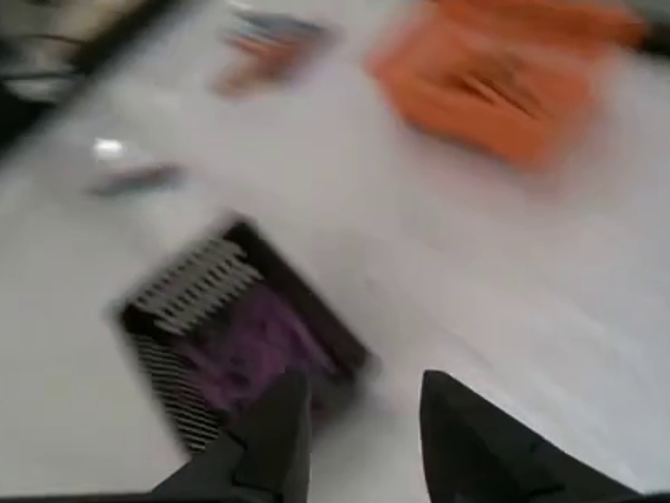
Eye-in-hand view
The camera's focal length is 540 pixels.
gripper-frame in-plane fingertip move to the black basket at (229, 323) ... Left by 7.3 cm, down by 9.4 cm.
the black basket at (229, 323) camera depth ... 38.6 cm.
